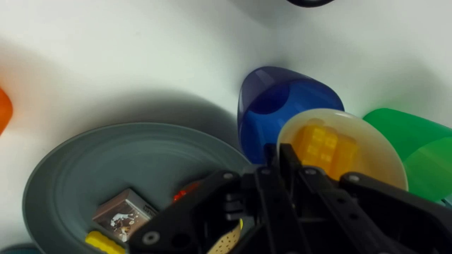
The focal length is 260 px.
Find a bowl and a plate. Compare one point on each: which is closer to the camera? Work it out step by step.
Bowl: at (379, 162), depth ≈ 17.4 cm
Plate: at (141, 151), depth ≈ 26.6 cm
Comparison: 17.4 < 26.6
Closer to the camera: bowl
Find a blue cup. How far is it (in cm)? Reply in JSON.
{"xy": [275, 106], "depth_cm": 24.7}
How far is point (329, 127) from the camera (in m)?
0.184
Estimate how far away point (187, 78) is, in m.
0.242
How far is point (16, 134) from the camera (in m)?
0.251
